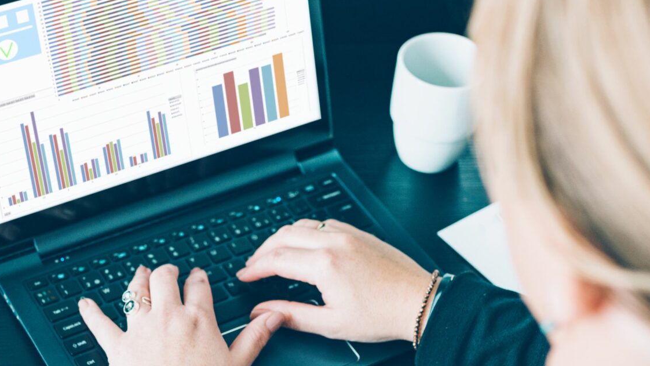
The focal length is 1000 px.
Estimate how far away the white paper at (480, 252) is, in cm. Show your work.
Opposite edges: (477, 210), (520, 292)
Physical size ≈ 9.3 cm
Size in pixels = sqrt((520 - 477)^2 + (292 - 210)^2) = 93 px
Distance from the camera = focal length * physical size / size in pixels = 1000 * 9.3 / 93 = 100.0 cm
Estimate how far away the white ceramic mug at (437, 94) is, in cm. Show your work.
Opposite edges: (434, 32), (429, 172)
Physical size ≈ 14.3 cm
Size in pixels = sqrt((434 - 429)^2 + (172 - 32)^2) = 140 px
Distance from the camera = focal length * physical size / size in pixels = 1000 * 14.3 / 140 = 102.1 cm
